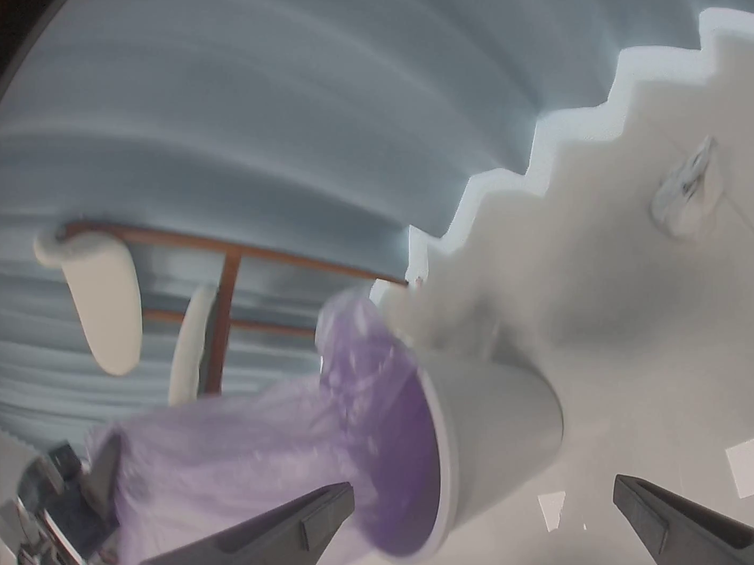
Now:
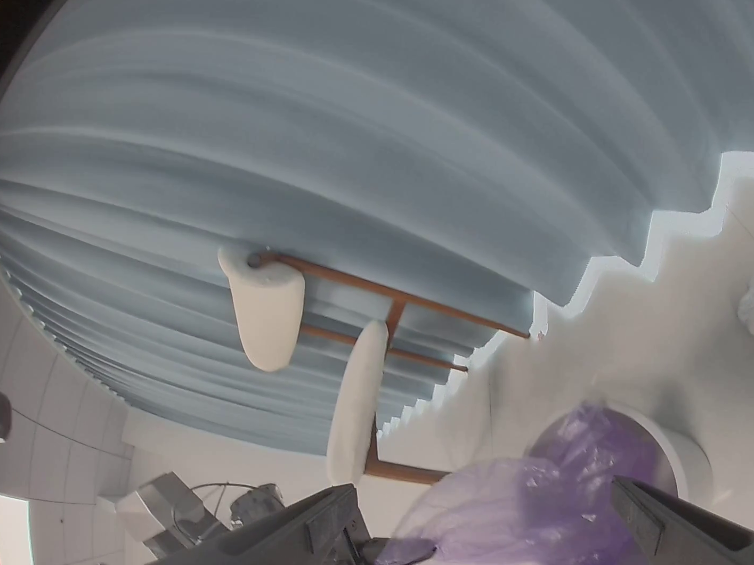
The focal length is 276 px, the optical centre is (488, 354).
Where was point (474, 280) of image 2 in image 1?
[327, 219]
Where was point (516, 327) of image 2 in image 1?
[389, 272]
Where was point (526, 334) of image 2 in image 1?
[403, 281]
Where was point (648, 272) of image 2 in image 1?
[537, 187]
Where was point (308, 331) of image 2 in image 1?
[157, 317]
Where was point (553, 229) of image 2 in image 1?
[415, 142]
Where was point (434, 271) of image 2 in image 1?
[273, 211]
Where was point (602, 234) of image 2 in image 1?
[471, 133]
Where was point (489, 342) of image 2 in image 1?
[367, 299]
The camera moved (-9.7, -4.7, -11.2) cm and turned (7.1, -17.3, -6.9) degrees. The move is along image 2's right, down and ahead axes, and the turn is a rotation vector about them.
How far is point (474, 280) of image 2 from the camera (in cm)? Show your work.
Same point in image 1: (327, 219)
Lens distortion: too large to triangulate
Depth ≈ 68.6 cm
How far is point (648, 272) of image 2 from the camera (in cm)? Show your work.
Same point in image 1: (537, 187)
Lens distortion: too large to triangulate
Depth ≈ 53.3 cm
